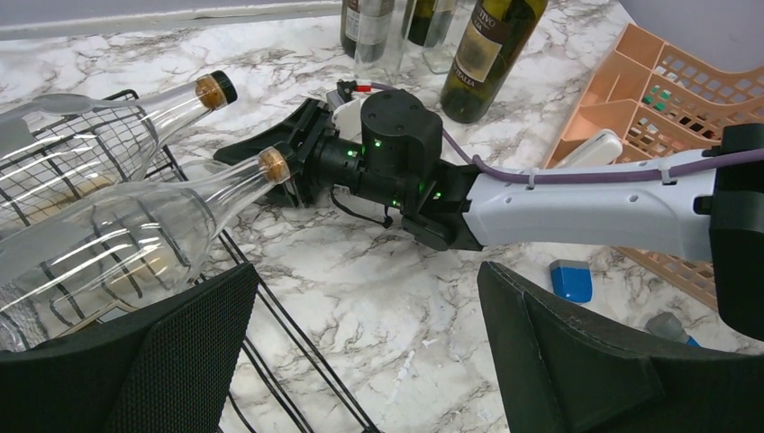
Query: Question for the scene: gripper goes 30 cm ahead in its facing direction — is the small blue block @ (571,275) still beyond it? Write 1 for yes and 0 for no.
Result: 0
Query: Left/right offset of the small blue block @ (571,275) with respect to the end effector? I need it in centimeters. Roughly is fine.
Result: 24 cm right
